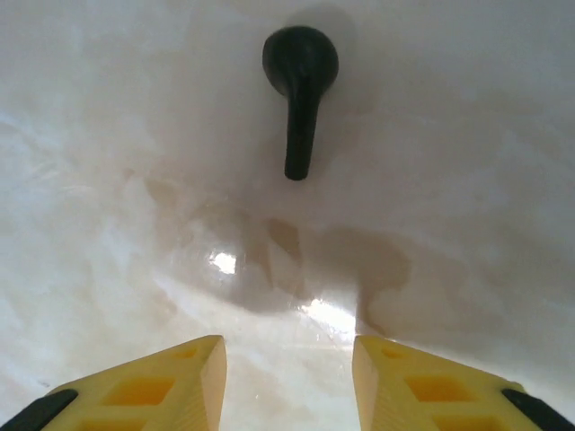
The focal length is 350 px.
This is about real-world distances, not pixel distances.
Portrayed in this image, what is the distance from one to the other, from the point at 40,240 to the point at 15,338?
1.93 inches

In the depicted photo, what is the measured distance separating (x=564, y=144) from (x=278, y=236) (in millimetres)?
68

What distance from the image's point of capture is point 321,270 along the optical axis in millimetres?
96

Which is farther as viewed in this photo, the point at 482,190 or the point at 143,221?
the point at 143,221

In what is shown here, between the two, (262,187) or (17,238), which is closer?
(262,187)

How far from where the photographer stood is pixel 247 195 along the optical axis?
94mm

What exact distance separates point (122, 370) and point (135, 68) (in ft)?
0.237

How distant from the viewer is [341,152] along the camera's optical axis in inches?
3.36

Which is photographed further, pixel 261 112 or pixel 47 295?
pixel 47 295

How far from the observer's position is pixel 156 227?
0.104 metres

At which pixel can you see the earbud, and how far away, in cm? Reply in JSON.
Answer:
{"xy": [300, 76], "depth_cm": 7.2}

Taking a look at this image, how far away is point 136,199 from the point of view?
0.336ft

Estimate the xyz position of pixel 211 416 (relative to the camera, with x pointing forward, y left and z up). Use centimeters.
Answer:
(7.9, 1.7, -4.5)

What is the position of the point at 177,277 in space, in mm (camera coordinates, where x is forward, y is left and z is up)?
(108, 34, -18)

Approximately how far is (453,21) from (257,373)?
109mm

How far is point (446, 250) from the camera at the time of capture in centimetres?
8.7

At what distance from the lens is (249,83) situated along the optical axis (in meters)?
0.085

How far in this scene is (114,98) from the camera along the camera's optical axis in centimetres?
9.4
